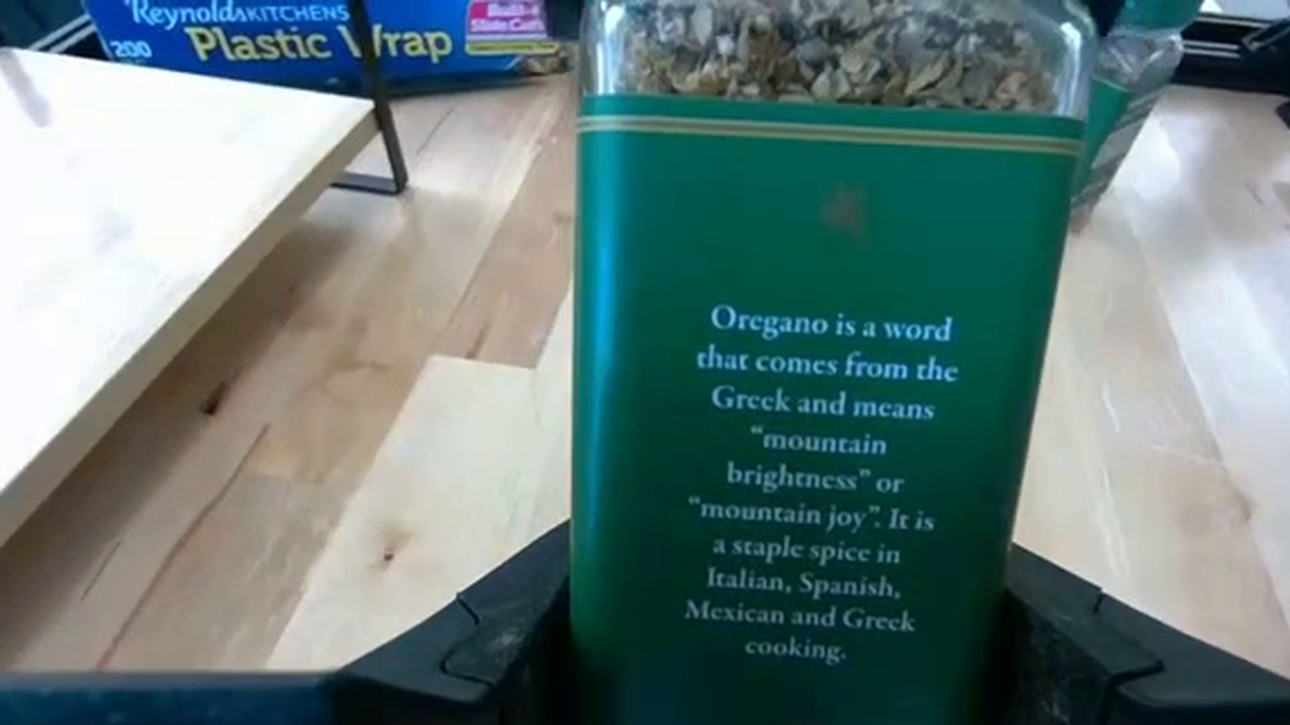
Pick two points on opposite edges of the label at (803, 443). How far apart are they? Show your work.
Real size ≈ 4.1 cm
Opposite edges: (575, 427), (1021, 459)
Size in the image = √((1021 - 575)² + (459 - 427)²) = 447 px
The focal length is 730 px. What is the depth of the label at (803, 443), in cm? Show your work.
Depth = focal length × real size / size in the image = 730 × 4.1 / 447 = 6.7 cm
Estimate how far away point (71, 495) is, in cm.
24.4
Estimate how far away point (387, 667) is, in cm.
6.1
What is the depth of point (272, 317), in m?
0.30
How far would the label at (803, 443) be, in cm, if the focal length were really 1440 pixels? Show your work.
Depth = focal length × real size / size in the image = 1440 × 4.1 / 447 = 13.2 cm
